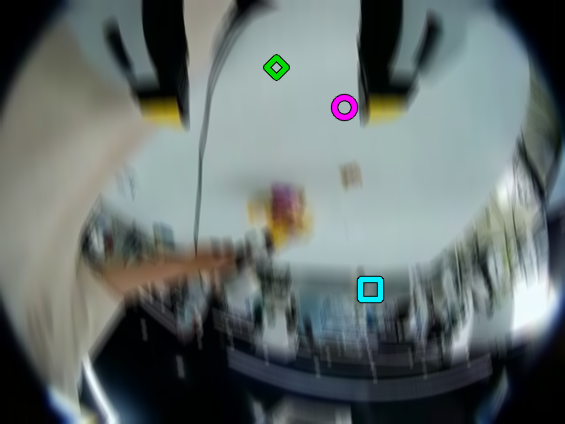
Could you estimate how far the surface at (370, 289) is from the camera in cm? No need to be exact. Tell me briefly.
It's roughly 167 cm from the lens.
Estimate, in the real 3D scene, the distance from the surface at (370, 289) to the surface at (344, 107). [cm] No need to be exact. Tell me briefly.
Roughly 197 cm in a straight line.
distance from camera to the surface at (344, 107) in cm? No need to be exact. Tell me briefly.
25 cm, roughly.
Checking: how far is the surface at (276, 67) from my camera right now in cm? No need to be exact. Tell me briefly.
Its depth is about 22 cm.
